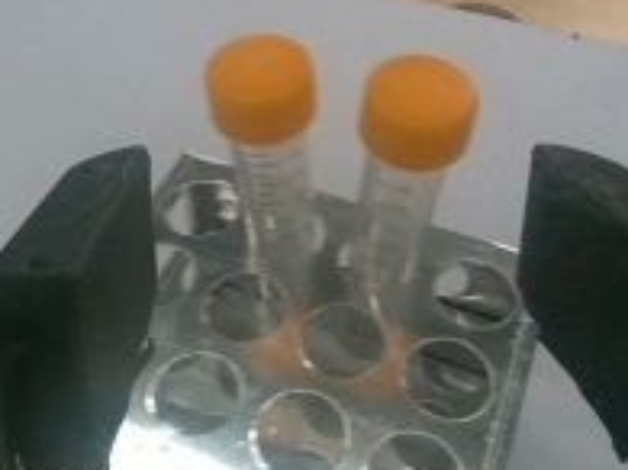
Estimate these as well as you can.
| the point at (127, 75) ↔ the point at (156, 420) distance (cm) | 22.4 |
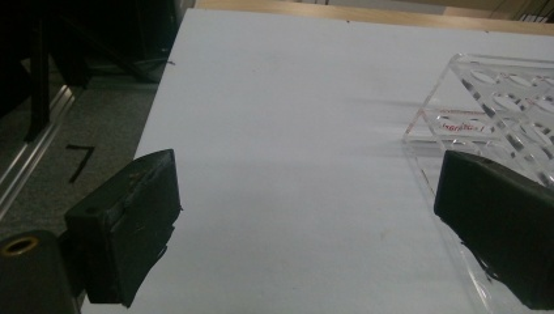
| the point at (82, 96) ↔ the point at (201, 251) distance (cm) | 139.3 |
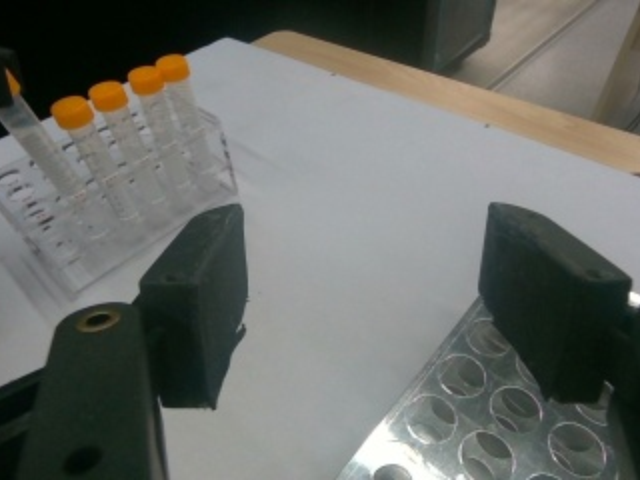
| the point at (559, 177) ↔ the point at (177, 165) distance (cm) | 31.7 |
